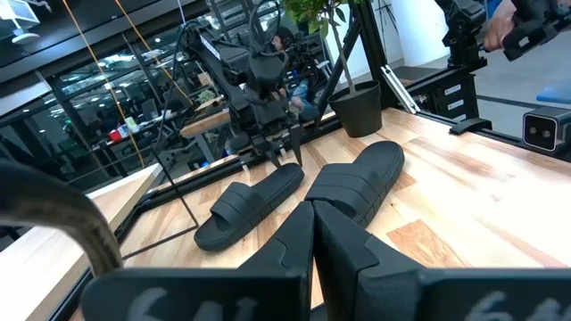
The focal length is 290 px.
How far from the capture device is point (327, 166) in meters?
0.45

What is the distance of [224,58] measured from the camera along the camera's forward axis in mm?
626

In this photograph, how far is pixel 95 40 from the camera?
3.94 meters

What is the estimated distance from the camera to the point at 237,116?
70.6 cm

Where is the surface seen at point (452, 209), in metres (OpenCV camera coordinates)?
(0.201, 0.056, 0.349)

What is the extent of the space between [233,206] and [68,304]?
30.7 centimetres

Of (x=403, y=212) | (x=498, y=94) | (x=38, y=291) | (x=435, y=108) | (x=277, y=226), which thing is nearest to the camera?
(x=38, y=291)

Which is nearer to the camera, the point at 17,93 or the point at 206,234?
the point at 206,234

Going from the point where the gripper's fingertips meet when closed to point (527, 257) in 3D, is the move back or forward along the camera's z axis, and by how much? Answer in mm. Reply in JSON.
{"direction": "forward", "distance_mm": 150}

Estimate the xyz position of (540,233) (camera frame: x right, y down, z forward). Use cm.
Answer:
(24.3, 6.7, 27.5)

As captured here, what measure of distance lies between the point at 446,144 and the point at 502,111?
237.9 centimetres

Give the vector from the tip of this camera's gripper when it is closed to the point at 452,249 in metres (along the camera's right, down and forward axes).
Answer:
(0.162, 0.070, 0.188)

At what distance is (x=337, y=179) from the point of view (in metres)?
0.41

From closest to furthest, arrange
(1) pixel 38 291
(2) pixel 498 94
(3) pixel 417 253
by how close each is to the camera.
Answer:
(1) pixel 38 291, (3) pixel 417 253, (2) pixel 498 94

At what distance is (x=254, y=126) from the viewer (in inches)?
28.26

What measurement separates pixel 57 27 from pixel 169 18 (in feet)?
4.90

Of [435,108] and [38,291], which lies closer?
[38,291]

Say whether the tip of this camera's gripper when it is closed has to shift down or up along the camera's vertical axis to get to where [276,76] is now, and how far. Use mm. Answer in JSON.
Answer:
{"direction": "up", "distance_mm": 181}

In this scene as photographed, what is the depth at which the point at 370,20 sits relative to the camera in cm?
68.7

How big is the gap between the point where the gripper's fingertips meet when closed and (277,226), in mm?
367

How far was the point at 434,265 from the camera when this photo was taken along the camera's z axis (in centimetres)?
29.0

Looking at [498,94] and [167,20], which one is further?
[167,20]

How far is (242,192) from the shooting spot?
493 mm

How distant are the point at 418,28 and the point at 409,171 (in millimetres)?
5031

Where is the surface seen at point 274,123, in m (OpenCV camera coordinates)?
(-0.027, -0.081, 0.585)

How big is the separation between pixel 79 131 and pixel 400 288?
4967 millimetres

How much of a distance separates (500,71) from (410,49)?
210.4 cm
